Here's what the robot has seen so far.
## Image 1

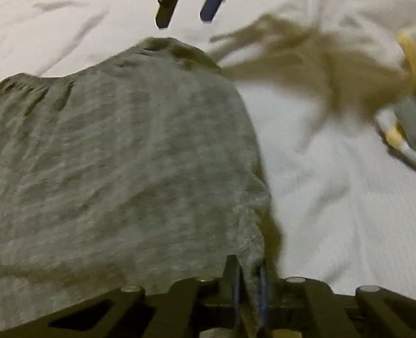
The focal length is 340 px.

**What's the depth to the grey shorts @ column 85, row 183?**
25.7 cm

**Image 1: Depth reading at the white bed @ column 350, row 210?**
19.3 cm

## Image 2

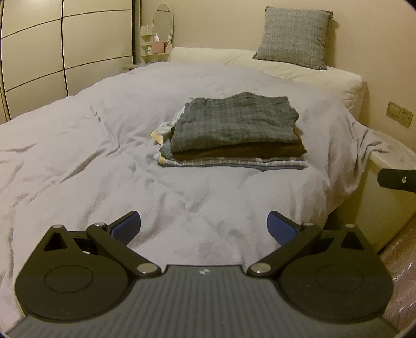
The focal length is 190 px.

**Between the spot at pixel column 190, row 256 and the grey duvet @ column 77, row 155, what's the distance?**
42.4 cm

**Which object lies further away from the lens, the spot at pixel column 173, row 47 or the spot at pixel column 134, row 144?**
the spot at pixel column 173, row 47

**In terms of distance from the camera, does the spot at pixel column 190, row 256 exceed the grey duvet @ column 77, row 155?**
no

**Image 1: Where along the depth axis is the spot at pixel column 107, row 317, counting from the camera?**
7.7 cm

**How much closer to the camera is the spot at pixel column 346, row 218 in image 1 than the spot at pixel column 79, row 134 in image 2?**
35.0 cm

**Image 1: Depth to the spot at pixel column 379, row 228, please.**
18.0 cm

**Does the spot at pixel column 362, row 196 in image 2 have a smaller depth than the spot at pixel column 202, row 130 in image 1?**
no

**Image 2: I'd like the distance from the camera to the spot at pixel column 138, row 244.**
23.8 cm

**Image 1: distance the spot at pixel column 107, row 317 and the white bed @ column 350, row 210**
16.1 cm

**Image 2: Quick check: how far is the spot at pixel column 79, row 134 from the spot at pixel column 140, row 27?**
216.0 cm

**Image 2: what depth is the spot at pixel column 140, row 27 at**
184.5 cm

